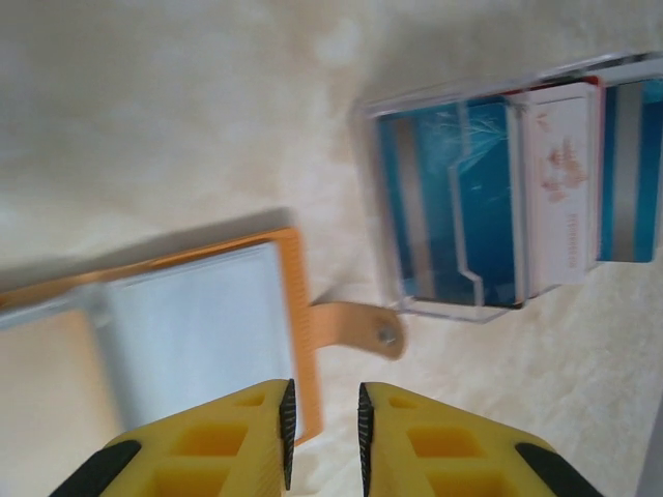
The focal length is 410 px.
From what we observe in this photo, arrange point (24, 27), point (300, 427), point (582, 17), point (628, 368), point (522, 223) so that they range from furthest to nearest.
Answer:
point (628, 368) → point (582, 17) → point (300, 427) → point (522, 223) → point (24, 27)

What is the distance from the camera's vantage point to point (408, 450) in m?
0.061

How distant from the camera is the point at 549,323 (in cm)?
32.1

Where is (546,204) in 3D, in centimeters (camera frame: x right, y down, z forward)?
(10.1, -2.2, 18.5)

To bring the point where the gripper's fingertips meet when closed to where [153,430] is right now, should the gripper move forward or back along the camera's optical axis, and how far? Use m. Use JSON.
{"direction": "back", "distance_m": 0.027}

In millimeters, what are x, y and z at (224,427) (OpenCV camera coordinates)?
(-17, 30, 70)

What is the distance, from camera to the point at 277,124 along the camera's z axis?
16.2 cm

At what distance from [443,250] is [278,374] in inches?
3.65

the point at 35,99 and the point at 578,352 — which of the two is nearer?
the point at 35,99

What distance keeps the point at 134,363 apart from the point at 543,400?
334 millimetres

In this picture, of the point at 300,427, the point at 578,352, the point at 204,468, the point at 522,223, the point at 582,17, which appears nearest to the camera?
the point at 204,468

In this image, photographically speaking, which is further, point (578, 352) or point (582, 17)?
point (578, 352)

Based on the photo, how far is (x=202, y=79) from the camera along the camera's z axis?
14.3 cm

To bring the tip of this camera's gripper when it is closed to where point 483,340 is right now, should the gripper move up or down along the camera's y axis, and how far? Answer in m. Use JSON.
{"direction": "down", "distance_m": 0.025}

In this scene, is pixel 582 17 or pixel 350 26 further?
pixel 582 17

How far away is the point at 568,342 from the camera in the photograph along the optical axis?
347 millimetres

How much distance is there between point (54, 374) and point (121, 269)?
0.121 feet

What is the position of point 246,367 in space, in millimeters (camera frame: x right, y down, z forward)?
(-31, 46, 162)

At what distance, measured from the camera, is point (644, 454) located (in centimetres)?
53.8

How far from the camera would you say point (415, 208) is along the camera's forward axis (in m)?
0.186

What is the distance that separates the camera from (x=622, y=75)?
17.3 centimetres

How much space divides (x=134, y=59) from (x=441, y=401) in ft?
0.805

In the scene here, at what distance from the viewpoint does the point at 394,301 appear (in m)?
0.218

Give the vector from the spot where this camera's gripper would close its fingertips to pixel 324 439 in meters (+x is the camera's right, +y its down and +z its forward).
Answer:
(-0.001, 0.062, 0.115)

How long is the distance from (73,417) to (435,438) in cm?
11.5

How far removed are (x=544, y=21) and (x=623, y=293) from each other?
0.286 m

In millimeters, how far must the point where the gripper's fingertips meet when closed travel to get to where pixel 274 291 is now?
75
